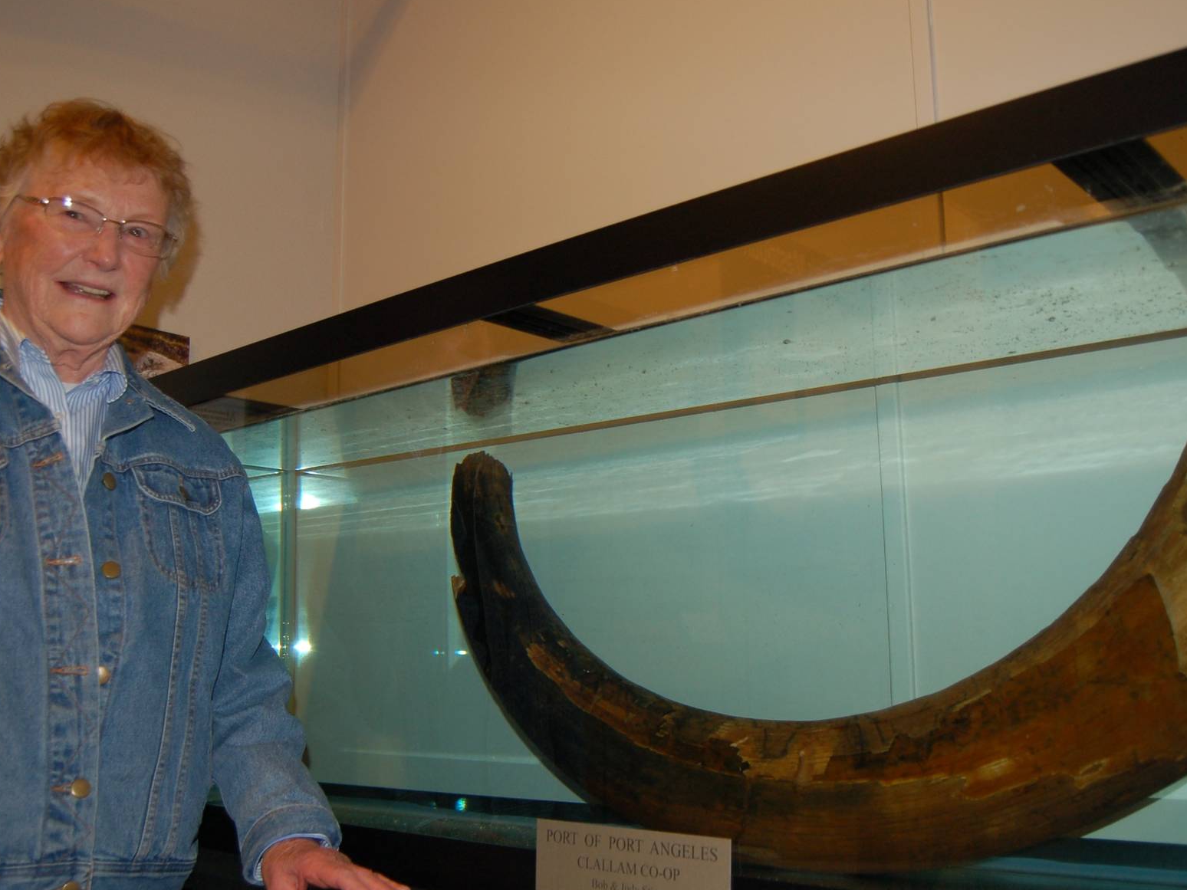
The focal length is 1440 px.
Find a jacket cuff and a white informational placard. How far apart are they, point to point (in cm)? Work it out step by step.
Jacket cuff: at (284, 829), depth ≈ 115.9 cm
White informational placard: at (635, 878), depth ≈ 113.6 cm
Difference across the image ≈ 28.4 cm
Depth difference = 115.9 - 113.6 = 2.3 cm
Total distance = √(difference across the image² + depth difference²) = √(28.4² + 2.3²) = 28.5 cm
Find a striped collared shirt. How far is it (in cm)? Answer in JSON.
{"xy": [62, 396], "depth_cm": 119.2}
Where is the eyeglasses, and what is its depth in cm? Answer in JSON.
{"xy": [95, 224], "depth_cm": 118.3}
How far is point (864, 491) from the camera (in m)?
1.094
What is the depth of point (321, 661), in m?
1.520
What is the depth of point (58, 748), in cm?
109.4
